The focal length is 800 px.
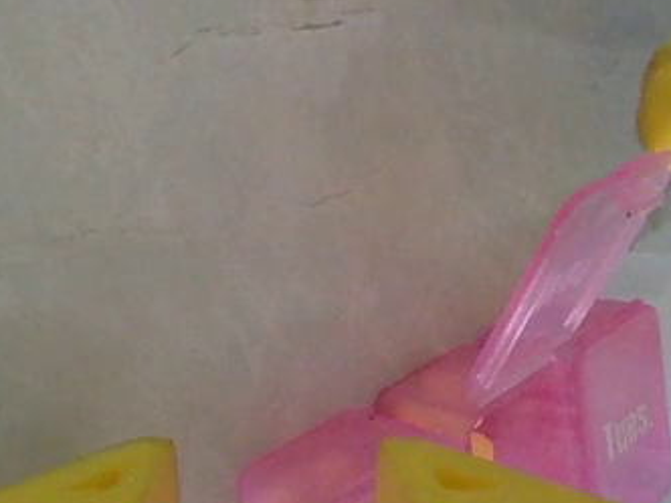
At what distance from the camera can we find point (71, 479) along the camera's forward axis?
0.08 meters

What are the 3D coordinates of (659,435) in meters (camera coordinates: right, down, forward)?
(0.060, 0.034, 0.156)

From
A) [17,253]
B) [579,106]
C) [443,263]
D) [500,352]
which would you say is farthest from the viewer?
[579,106]

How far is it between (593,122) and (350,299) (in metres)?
0.08

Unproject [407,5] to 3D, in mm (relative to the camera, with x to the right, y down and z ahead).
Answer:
(12, -43, 135)

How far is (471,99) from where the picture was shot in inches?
5.85

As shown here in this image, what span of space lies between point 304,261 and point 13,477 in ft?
0.17

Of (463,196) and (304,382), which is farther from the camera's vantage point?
(463,196)

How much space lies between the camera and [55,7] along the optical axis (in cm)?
9.3

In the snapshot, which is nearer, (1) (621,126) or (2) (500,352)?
(2) (500,352)

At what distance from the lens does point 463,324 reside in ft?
0.49

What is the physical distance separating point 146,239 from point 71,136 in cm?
1.7

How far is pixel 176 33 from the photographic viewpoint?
0.10m

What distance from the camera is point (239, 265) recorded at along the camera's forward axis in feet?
0.38

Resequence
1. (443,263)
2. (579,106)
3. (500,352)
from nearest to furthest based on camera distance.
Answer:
(500,352) < (443,263) < (579,106)

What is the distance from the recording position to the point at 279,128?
0.12 metres

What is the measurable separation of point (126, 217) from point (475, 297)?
7.5cm

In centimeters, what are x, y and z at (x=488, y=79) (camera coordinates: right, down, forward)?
(2.9, -3.3, 15.2)

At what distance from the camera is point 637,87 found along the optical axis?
0.19m

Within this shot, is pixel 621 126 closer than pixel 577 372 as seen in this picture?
No

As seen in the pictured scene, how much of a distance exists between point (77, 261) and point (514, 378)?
0.07 meters

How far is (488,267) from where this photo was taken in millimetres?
155

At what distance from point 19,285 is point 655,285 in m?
0.12
